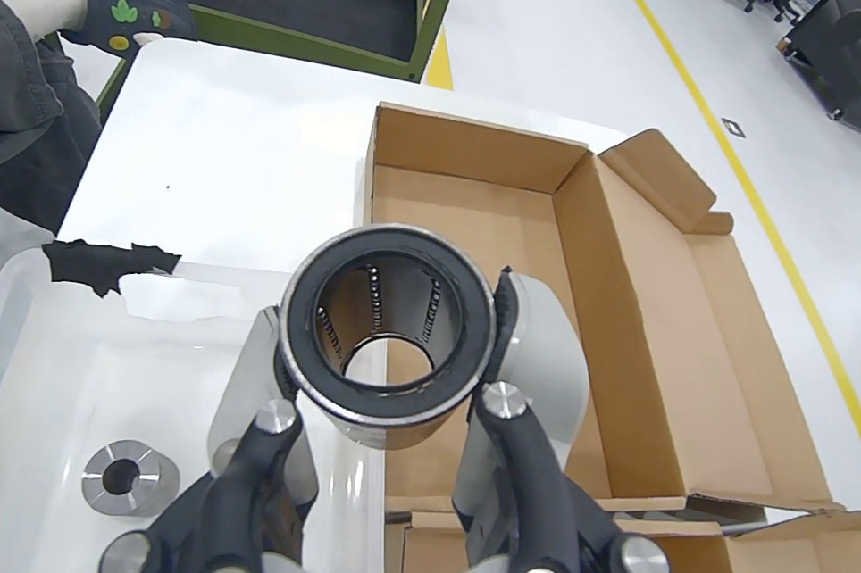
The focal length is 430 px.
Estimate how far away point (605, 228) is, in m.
0.379
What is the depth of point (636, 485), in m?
0.307
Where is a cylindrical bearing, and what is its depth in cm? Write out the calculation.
Pixel: (128, 477)
Edges: (130, 440), (130, 516)
Size in pixels = 516 - 440 = 76 px
Physical size: about 3.9 cm
Depth = focal length * physical size / size in pixels = 430 * 3.9 / 76 = 22.1 cm
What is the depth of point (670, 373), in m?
0.322
